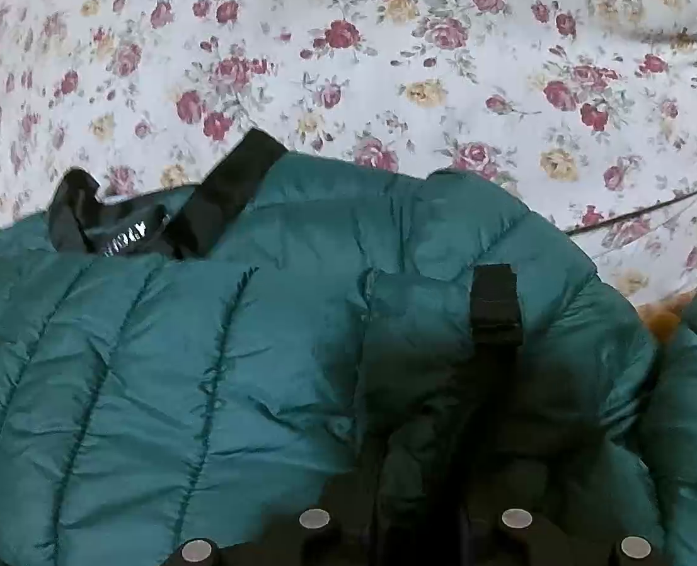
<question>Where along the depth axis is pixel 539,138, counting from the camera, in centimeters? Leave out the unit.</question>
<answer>22.1</answer>
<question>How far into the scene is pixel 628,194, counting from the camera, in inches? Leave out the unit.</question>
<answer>8.2</answer>
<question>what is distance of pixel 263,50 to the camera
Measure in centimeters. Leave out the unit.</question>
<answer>24.0</answer>
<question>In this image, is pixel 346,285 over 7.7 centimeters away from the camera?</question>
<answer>yes</answer>
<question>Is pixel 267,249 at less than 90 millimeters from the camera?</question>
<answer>no</answer>
